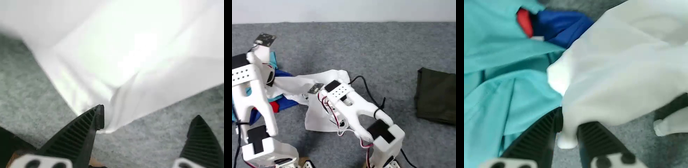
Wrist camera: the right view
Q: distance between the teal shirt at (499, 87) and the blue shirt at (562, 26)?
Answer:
10.7 centimeters.
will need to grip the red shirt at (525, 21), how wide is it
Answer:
1.4 centimeters.
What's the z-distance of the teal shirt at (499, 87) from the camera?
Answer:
16.9 centimeters.
